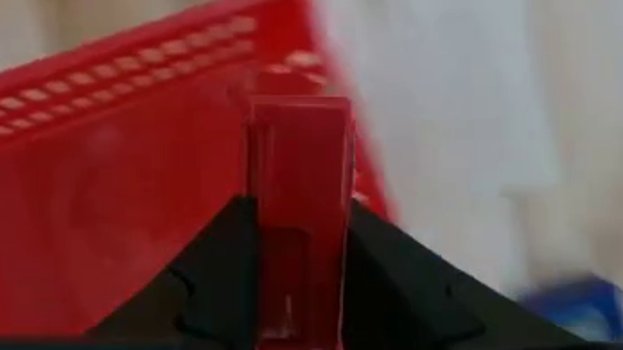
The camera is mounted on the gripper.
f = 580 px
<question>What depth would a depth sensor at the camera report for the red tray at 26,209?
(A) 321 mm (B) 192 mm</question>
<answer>B</answer>
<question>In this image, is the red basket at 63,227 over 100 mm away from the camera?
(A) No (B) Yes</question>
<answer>B</answer>
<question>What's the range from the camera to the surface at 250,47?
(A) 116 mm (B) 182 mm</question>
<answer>B</answer>
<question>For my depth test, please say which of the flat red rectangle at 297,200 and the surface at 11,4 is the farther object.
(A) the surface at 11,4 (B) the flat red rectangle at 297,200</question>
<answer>A</answer>
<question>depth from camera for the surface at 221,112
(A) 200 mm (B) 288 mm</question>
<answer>A</answer>
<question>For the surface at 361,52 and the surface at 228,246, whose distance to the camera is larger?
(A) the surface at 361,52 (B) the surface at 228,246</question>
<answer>A</answer>
